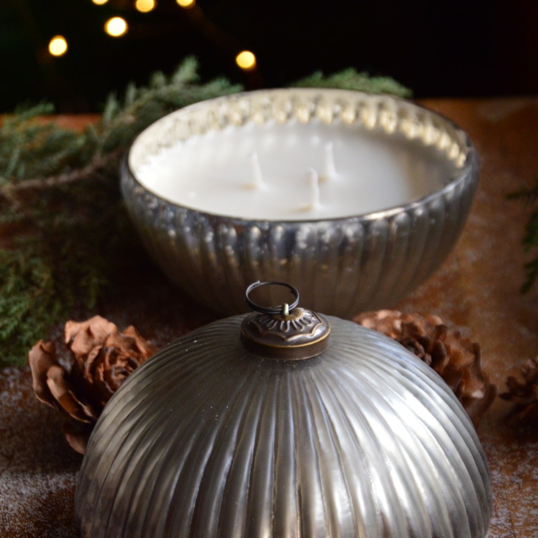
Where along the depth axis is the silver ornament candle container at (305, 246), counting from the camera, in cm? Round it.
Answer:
About 50 centimetres.
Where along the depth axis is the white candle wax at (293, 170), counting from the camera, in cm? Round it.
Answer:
About 59 centimetres.
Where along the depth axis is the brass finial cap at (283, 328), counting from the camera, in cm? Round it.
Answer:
About 43 centimetres.
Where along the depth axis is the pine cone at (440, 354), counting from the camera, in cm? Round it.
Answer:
About 49 centimetres.
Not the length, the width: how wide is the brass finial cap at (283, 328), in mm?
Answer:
27 millimetres wide.
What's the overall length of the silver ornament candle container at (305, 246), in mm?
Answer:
It's about 134 millimetres long.
